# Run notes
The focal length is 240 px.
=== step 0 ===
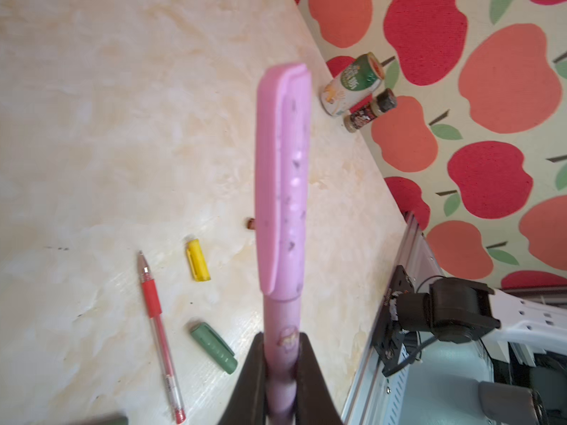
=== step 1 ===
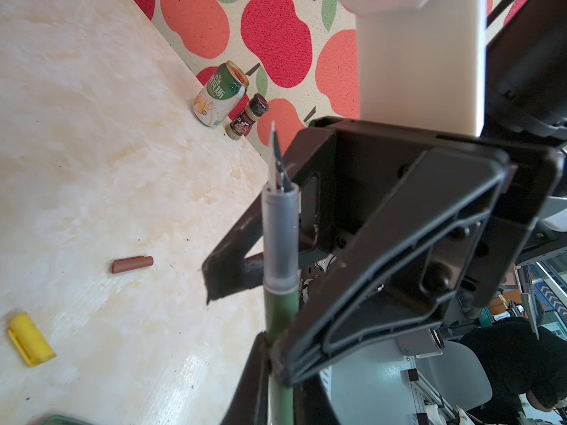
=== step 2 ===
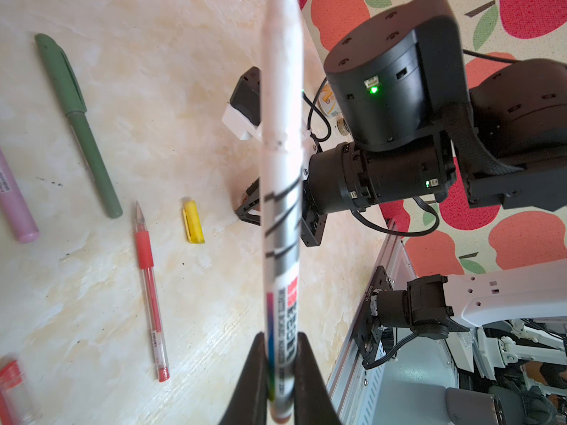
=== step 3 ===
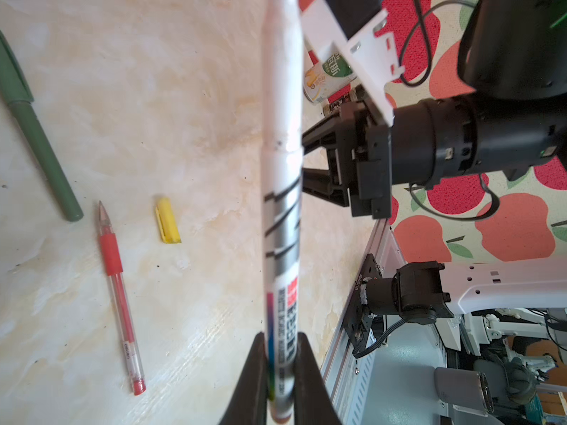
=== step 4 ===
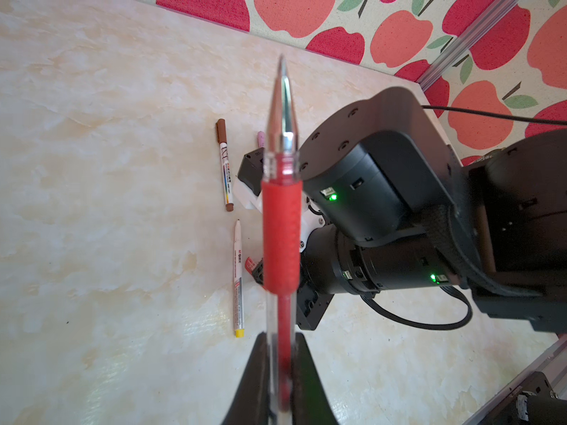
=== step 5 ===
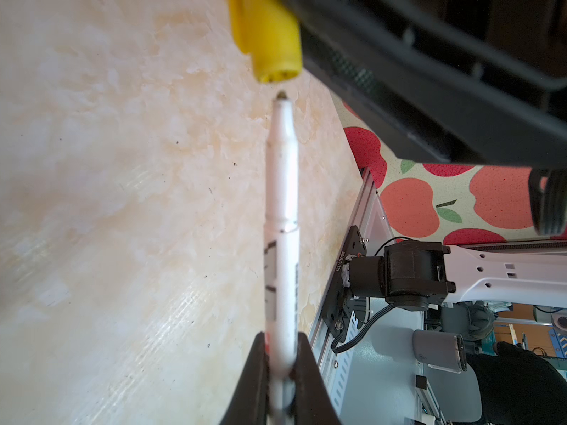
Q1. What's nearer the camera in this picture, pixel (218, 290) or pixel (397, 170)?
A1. pixel (218, 290)

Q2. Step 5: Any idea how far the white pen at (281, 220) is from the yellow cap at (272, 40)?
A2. 0.038m

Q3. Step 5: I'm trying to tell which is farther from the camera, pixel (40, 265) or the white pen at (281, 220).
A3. pixel (40, 265)

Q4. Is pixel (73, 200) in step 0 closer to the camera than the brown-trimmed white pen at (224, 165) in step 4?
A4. yes

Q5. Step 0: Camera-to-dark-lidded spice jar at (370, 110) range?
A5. 0.509m

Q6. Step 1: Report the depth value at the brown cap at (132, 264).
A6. 0.263m

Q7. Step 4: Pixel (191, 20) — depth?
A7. 0.435m

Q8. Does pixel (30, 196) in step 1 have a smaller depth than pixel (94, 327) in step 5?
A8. no

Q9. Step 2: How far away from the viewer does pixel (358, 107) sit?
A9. 0.140m

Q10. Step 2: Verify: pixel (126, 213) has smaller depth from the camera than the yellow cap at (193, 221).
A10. yes

